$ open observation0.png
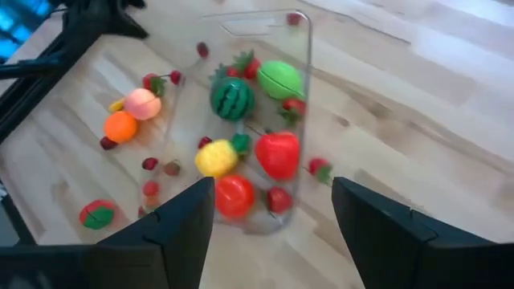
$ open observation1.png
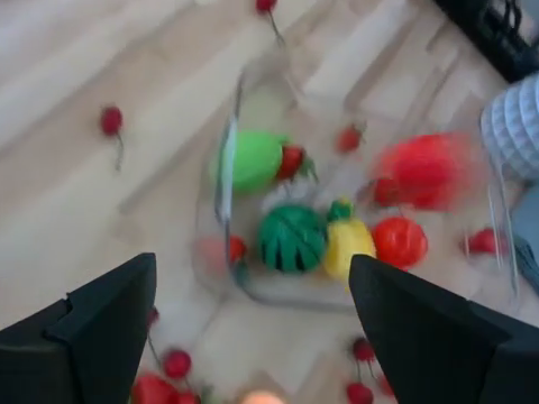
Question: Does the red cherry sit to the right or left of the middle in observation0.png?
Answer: left

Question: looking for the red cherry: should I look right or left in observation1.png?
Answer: left

